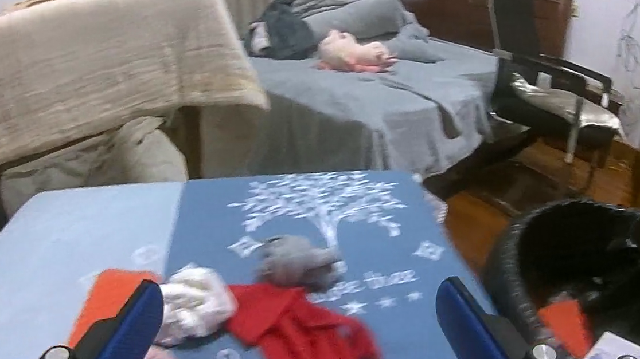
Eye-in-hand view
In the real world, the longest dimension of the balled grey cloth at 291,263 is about 6.6 centimeters.
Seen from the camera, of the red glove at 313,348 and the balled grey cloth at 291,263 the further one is the balled grey cloth.
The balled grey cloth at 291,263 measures 4.2 centimeters across.
